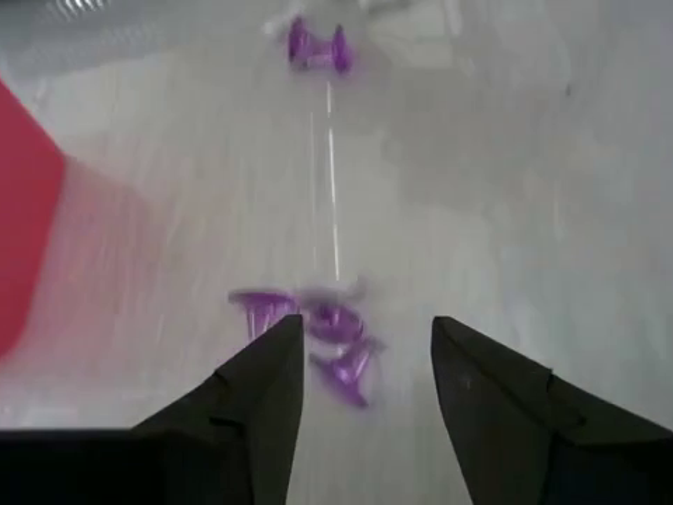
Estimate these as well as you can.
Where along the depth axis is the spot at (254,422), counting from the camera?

Maybe 6.0 centimeters.

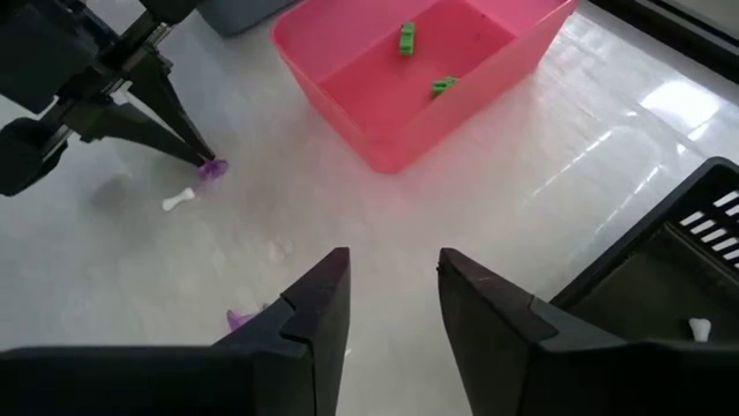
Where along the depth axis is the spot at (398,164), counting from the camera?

Maybe 26.2 centimeters.

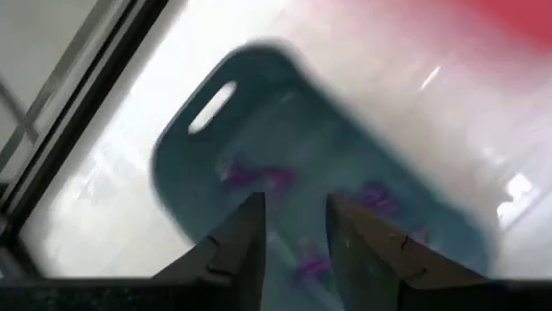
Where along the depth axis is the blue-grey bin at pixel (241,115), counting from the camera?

Maybe 21.2 centimeters.

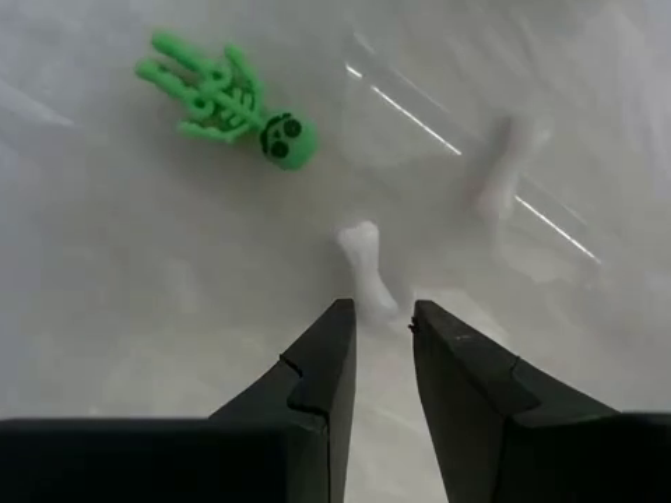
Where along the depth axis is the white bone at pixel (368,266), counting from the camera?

Maybe 11.0 centimeters.

